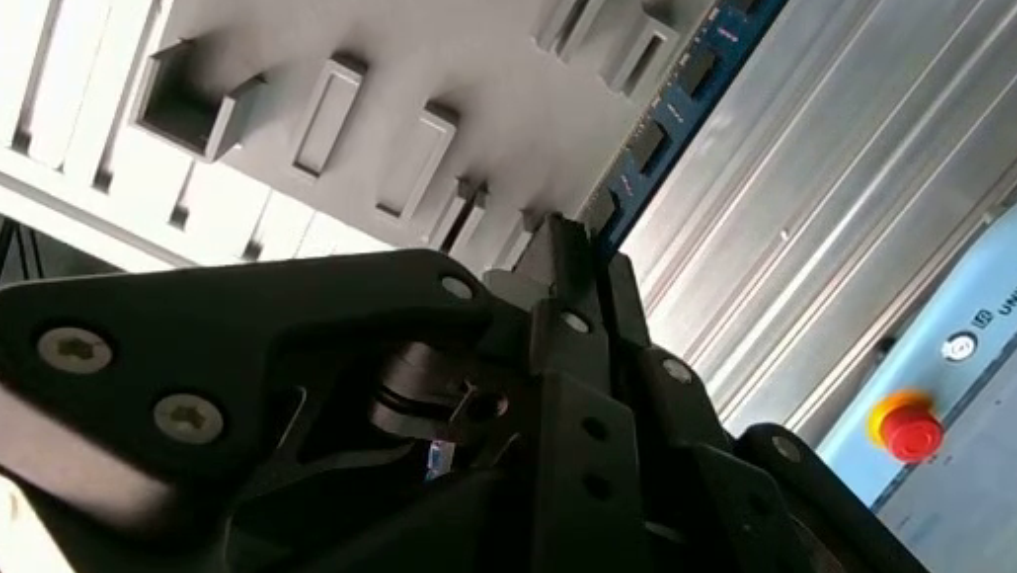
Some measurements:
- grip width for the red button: 1.1 inches.
